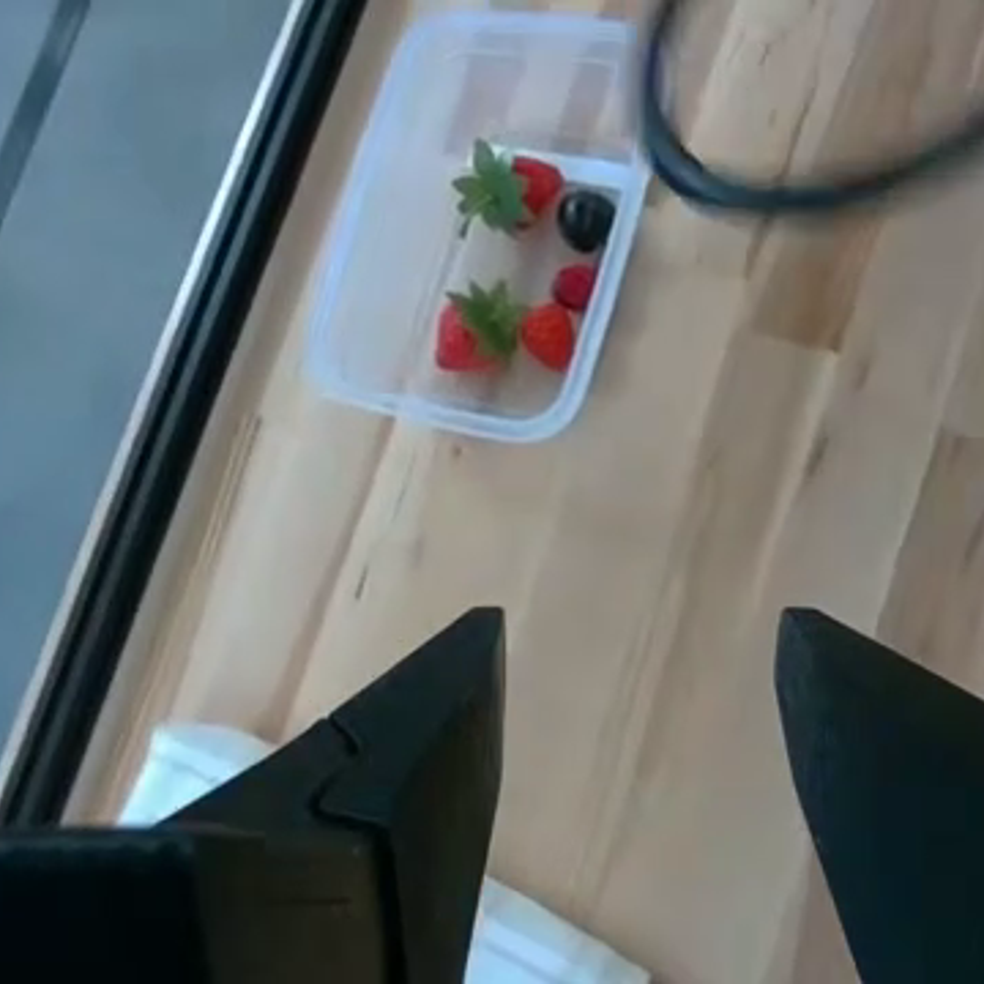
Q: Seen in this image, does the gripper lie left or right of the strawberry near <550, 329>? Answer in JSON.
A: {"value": "right"}
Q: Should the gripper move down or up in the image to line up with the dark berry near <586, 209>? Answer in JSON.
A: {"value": "up"}
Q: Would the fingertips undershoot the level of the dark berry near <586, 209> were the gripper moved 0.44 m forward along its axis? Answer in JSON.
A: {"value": false}
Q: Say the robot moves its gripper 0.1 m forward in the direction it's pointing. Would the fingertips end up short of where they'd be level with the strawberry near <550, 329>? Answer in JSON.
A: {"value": true}
